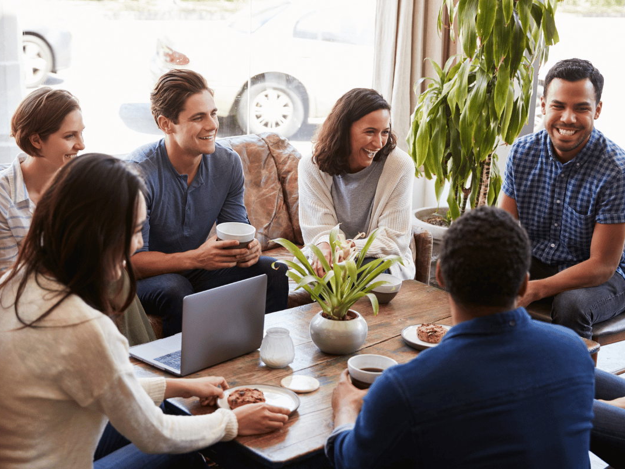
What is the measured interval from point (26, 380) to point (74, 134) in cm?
124

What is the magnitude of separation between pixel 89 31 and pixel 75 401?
95.3 inches

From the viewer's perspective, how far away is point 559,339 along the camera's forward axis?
1051mm

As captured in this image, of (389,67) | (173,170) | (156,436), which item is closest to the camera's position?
(156,436)

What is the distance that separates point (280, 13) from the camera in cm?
385

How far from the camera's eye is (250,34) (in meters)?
3.74

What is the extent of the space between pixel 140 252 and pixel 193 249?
216 mm

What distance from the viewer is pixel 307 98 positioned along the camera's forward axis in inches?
163

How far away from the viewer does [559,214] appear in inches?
99.9

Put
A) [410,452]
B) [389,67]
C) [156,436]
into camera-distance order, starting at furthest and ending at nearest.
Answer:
[389,67] > [156,436] > [410,452]

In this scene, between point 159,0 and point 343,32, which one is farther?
point 343,32

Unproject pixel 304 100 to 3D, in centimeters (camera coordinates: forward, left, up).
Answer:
(413, 5, 85)

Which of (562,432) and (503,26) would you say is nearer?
(562,432)

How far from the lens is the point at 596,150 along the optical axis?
96.2 inches

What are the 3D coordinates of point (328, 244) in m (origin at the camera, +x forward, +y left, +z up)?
(2.57, -0.06, -0.04)

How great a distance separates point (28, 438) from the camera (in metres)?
1.16

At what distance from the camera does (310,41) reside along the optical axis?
4079 mm

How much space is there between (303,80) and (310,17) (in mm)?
382

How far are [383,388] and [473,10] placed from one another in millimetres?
2331

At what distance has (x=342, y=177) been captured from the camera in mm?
2814

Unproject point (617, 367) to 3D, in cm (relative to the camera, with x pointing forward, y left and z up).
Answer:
(307, -146, -63)

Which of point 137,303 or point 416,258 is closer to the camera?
point 137,303
